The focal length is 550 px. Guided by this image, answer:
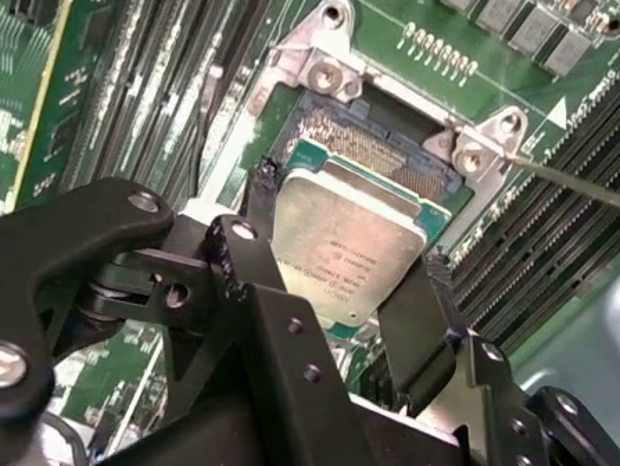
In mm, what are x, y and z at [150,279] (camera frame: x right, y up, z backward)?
(-30, -9, -103)

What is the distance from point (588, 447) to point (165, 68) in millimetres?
132

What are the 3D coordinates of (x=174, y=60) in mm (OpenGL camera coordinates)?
(-36, 45, -147)

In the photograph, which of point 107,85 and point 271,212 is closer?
point 271,212

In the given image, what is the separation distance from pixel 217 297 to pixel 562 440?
7.2 centimetres

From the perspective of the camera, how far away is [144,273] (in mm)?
101

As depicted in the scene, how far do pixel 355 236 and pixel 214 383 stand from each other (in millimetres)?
65

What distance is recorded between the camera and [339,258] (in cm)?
14.9

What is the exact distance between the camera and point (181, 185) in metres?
0.164

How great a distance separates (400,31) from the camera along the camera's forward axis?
0.142 metres

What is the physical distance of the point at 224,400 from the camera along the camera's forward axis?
7.6 centimetres

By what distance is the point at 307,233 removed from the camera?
0.145 metres

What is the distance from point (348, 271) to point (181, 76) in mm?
69

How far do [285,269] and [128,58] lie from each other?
7.0 centimetres

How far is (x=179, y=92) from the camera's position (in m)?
0.151

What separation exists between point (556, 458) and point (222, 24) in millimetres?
126

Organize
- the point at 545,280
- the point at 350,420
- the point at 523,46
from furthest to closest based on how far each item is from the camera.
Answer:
1. the point at 545,280
2. the point at 523,46
3. the point at 350,420

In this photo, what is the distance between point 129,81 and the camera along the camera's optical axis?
149mm

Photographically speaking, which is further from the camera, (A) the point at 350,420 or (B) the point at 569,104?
(B) the point at 569,104

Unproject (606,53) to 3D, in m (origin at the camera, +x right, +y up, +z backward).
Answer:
(0.075, 0.045, -0.142)

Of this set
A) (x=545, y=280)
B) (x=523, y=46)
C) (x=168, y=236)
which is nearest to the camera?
(x=168, y=236)

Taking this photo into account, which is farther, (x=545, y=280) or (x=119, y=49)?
(x=545, y=280)

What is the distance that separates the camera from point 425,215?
0.146m
